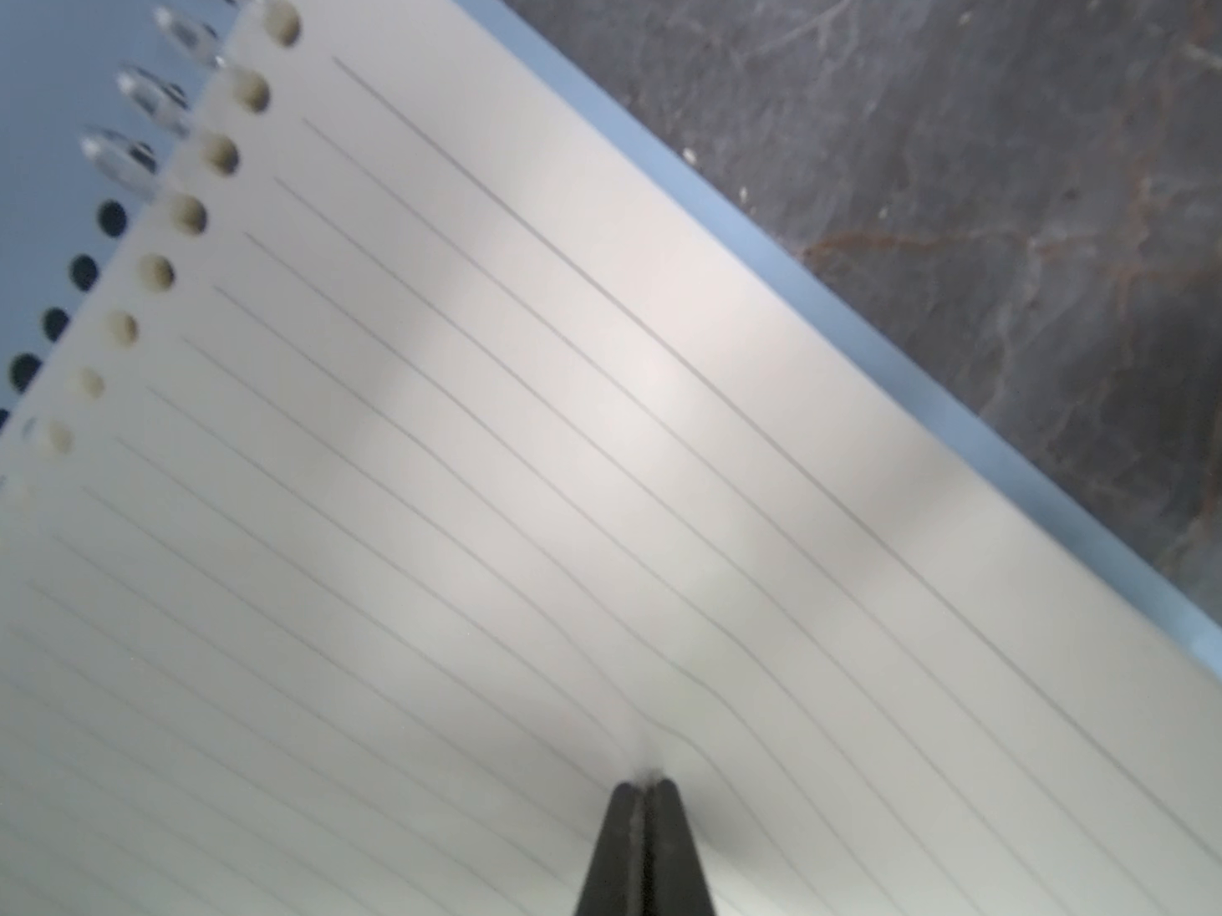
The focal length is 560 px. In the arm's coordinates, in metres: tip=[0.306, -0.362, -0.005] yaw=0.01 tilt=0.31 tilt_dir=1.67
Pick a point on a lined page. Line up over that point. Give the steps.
Lined page: at (443, 521)
Where the gripper would land: (647, 798)
Offset right in the image ~ -0.033 m
Offset up in the image ~ 0.045 m
Image right, in the arm's axes = (cos(yaw), sin(yaw)) = (cos(0.01), sin(0.01)) = (1.000, 0.010)
Image up, in the arm's axes = (-sin(yaw), cos(yaw)) = (-0.010, 1.000)
Move = offset right * image right + offset up * image up = -0.033 * (1.000, 0.010) + 0.045 * (-0.010, 1.000) = (-0.033, 0.045) m
Target = tip + move = (0.306, -0.362) + (-0.033, 0.045) = (0.273, -0.317) m
Length of the move = sqrt((-0.033)**2 + 0.045**2) = 0.056 m
Lined up before moving (within 0.02 m)? 0.056 >= 0.02, so no
